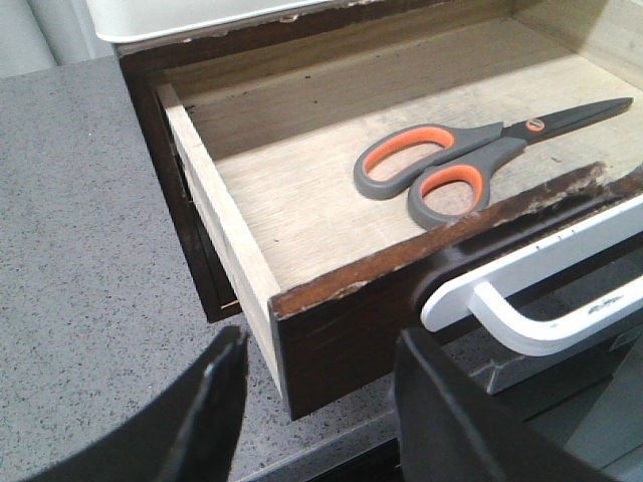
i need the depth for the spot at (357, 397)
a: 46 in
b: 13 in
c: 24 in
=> b
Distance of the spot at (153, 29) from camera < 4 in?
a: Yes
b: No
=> b
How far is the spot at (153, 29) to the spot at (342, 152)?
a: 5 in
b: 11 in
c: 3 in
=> a
